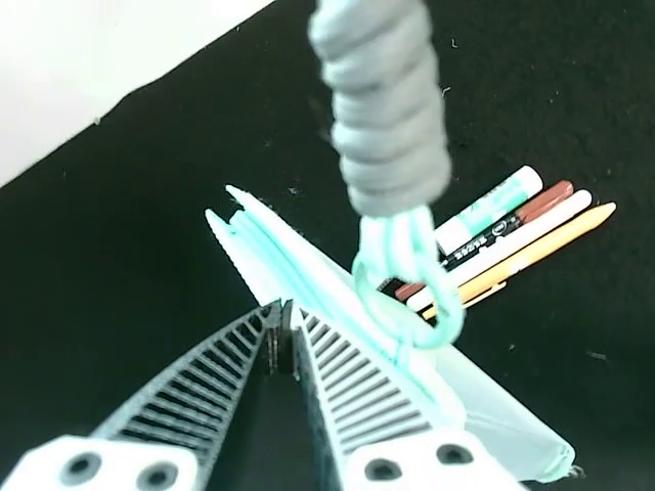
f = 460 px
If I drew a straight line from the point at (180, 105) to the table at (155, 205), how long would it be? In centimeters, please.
around 9.4cm
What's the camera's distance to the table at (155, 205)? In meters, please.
around 0.406m
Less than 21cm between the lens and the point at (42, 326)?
no
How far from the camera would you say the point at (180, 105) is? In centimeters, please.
around 41.9cm
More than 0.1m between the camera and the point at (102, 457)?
no
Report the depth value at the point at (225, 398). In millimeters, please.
around 97mm
